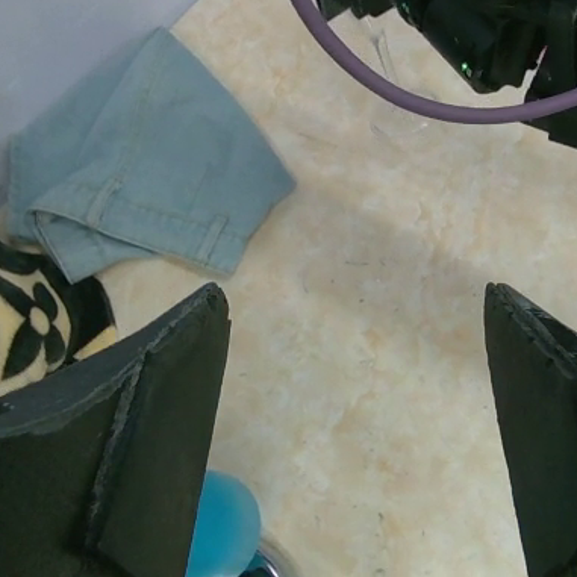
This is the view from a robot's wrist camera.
1. Grasp planning: width of the pale blue denim cloth located at (149, 164), in inches? Roughly is fine.
10 in.
2. What's the depth of the pale blue denim cloth located at (149, 164) in this frame, in inches? Roughly is fine.
25 in.
